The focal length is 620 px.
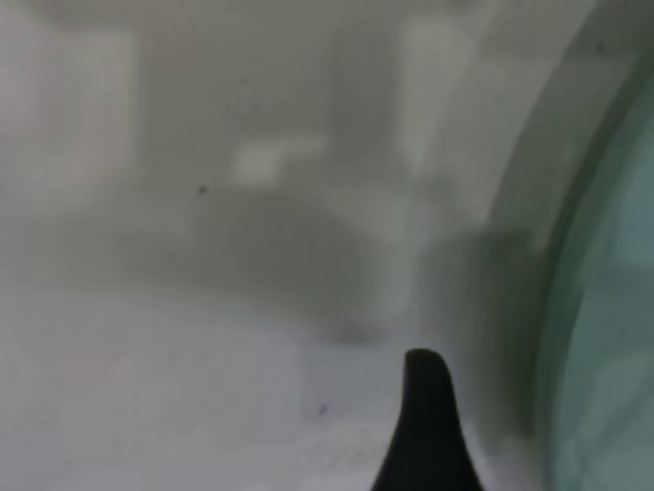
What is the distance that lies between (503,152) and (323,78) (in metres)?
0.04

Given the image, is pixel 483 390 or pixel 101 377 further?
pixel 483 390

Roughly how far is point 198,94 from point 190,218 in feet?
0.08

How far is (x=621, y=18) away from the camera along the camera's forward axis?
13.0 centimetres

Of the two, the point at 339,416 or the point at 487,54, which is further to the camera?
the point at 339,416

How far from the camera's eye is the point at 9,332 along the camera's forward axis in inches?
4.91

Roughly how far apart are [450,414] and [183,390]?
0.06 metres

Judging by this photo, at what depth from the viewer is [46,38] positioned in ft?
0.36

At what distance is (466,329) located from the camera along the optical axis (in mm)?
148

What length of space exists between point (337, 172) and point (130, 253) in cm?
4.4

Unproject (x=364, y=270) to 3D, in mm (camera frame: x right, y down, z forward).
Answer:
(7, 4, 137)

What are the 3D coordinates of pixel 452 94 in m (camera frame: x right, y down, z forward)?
(0.024, -0.032, 0.129)

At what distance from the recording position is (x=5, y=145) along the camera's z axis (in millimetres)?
114

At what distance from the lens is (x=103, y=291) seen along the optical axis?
0.13 m

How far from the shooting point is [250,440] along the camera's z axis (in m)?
0.14

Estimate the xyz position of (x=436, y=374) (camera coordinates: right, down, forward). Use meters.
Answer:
(0.019, 0.022, 0.113)

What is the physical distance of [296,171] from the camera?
0.414ft

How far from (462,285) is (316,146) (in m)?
0.05

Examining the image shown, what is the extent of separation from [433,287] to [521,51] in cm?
5.3

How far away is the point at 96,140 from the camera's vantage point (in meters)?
0.12
